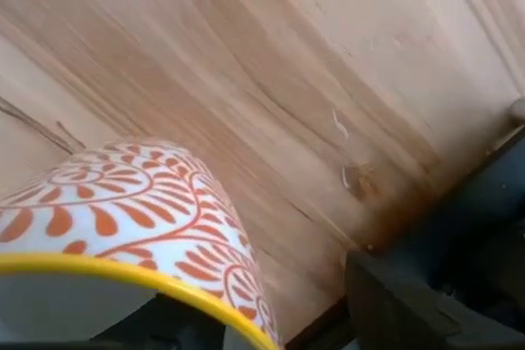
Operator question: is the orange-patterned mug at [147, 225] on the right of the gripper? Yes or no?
No
